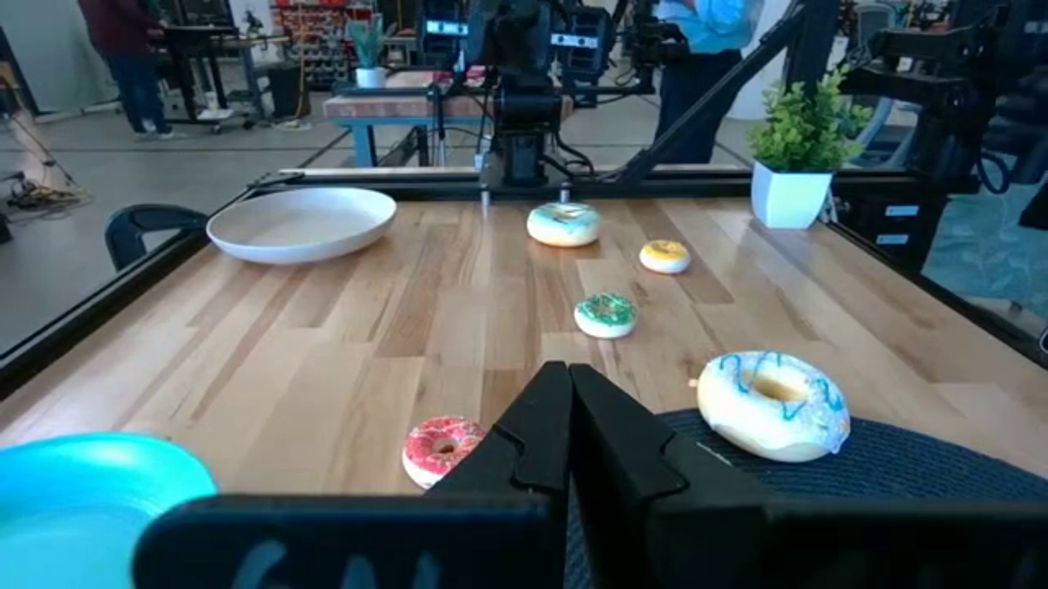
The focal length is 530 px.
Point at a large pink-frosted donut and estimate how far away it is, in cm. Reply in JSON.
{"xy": [446, 439], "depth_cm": 29.5}
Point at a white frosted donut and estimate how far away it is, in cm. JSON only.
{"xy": [773, 406], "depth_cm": 29.1}
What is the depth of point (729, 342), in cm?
40.9
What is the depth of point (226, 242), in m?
0.513
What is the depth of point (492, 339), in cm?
41.3
